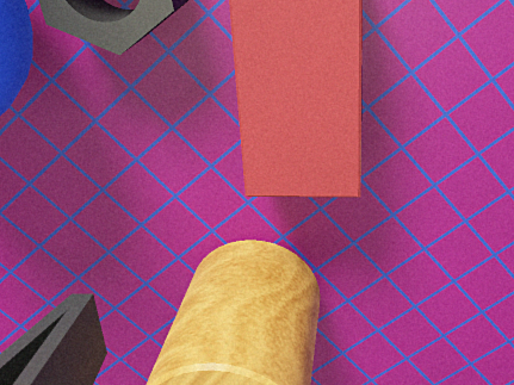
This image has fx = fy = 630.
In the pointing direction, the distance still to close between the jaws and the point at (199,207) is four inches.
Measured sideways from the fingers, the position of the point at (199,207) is two inches to the left.
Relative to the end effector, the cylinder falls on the left.
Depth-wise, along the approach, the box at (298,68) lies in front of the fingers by three inches.
